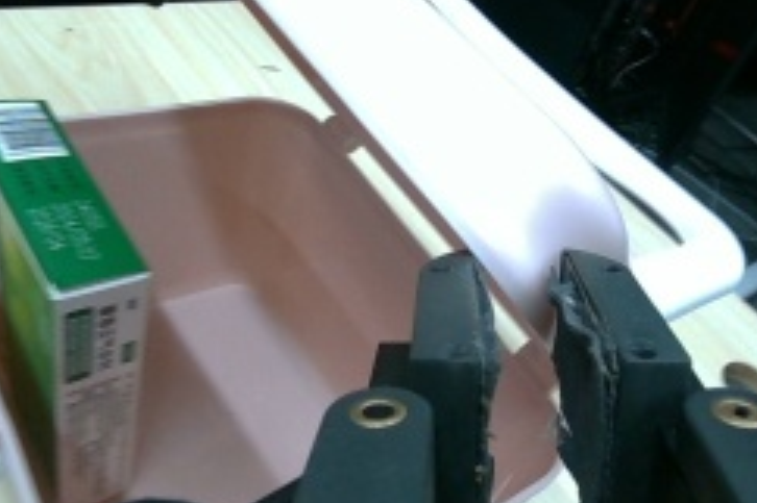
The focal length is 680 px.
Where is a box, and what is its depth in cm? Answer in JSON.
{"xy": [67, 267], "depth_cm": 19.9}
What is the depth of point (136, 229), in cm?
32.8
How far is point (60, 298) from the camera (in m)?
0.192
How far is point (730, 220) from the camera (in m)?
1.915
